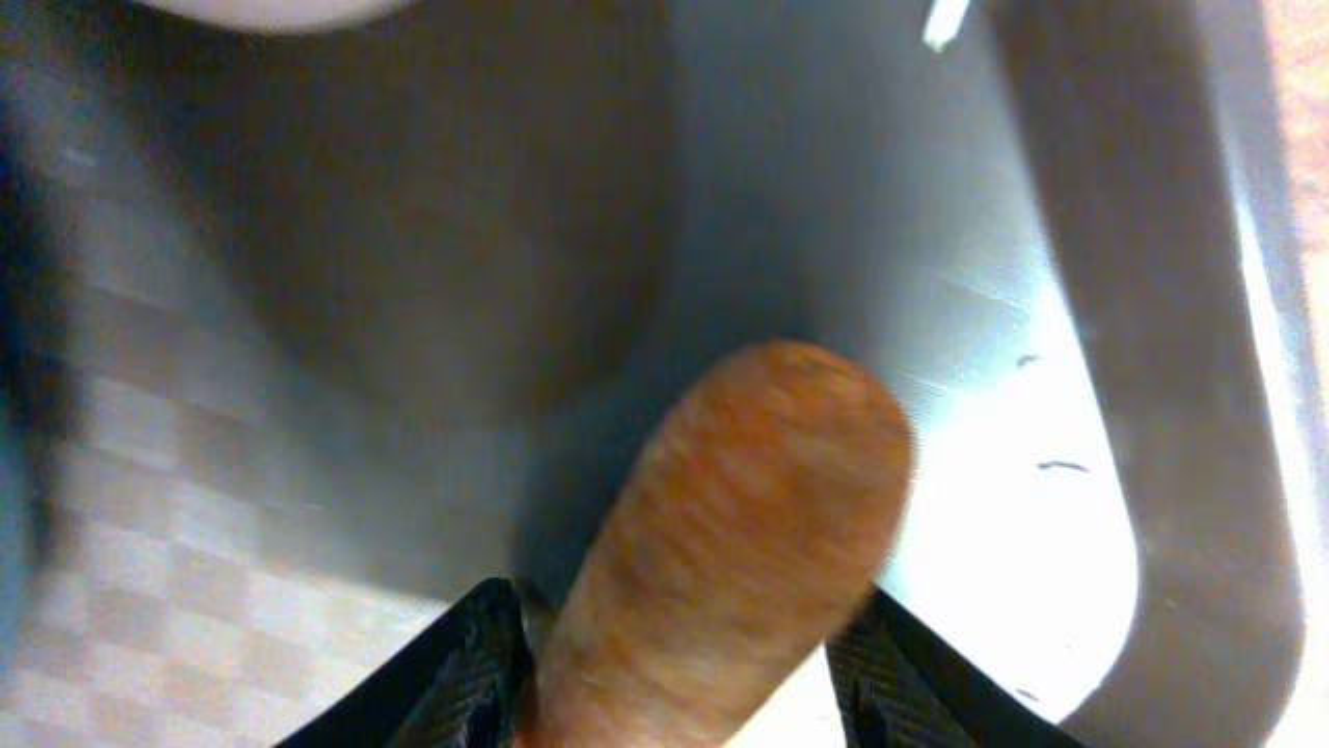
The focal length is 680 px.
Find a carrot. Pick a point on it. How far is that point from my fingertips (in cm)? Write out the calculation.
Where the fingertips would meet: at (662, 613), depth: about 9.5 cm
Carrot: at (744, 539), depth: about 7.3 cm
Ahead = object depth - fingertip depth = 7.3 - 9.5 = -2.2 cm
Right of the fingertips: about 0.9 cm
Down from the fingertips: about -1.6 cm
Total distance = sqrt(ahead^2 + right^2 + down^2) = sqrt((-2.2)^2 + 0.9^2 + (-1.6)^2) = 2.9 cm
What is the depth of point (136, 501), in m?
0.099
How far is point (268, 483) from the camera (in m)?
0.096
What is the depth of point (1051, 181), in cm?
7.2
